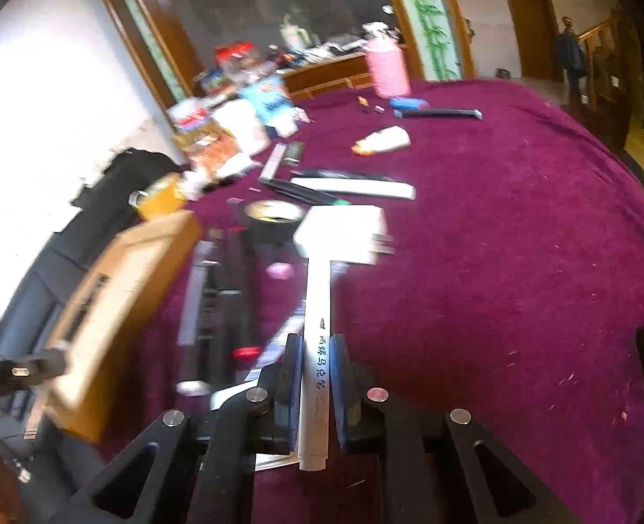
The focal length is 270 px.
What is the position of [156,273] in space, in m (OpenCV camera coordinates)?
(-0.182, 0.011, 0.259)

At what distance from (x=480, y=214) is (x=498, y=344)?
0.409 feet

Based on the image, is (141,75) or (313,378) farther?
(141,75)

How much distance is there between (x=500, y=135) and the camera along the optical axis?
29.5cm

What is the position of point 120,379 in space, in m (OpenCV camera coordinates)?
(-0.197, 0.114, 0.192)

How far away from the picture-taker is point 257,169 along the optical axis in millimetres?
437

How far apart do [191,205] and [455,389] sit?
18.47 inches

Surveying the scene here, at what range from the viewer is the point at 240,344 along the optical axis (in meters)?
0.185

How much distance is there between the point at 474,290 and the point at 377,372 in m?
0.087

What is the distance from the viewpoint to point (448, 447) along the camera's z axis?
0.184ft

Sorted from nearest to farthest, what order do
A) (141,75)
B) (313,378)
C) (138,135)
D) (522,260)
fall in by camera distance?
1. (313,378)
2. (522,260)
3. (141,75)
4. (138,135)

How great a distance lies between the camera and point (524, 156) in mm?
248

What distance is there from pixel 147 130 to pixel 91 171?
0.546 metres

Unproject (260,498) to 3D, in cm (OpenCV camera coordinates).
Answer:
(-3.5, 13.8, 11.1)

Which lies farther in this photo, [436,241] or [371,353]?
[436,241]

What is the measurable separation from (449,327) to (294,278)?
0.428 ft

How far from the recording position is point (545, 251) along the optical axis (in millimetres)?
162

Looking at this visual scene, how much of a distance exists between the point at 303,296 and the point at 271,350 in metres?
0.051

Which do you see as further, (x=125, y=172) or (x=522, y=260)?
(x=125, y=172)

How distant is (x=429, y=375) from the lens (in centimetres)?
13.9

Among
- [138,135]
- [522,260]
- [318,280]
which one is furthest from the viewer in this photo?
[138,135]

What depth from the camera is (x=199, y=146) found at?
0.417 meters

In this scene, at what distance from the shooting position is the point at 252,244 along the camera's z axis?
0.851 ft
